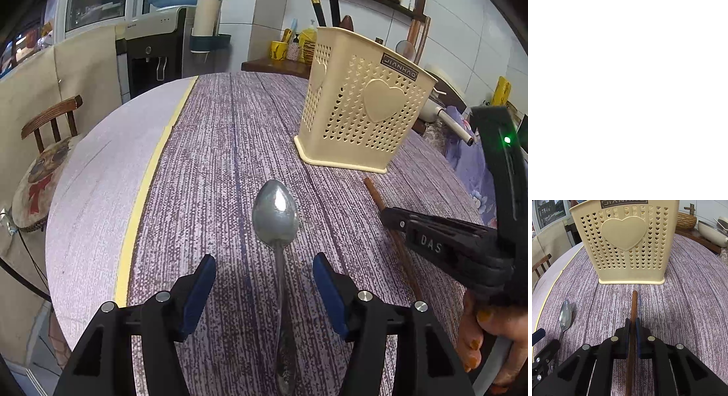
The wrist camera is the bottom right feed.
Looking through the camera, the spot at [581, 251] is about 31 cm away.
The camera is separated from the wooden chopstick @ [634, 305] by 14 cm.
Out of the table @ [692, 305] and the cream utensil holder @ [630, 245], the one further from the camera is the table.
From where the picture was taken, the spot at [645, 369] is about 9 cm away.
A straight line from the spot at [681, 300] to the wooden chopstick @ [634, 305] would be 8 cm long.
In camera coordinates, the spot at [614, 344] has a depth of 7 cm.
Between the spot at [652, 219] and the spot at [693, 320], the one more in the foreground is the spot at [652, 219].
